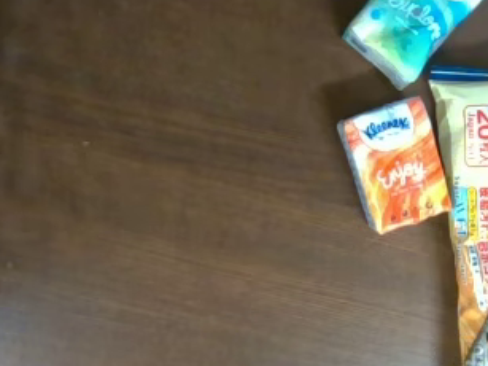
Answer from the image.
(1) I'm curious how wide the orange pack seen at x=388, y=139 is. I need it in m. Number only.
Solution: 0.054
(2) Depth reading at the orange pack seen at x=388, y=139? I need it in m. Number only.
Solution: 0.311
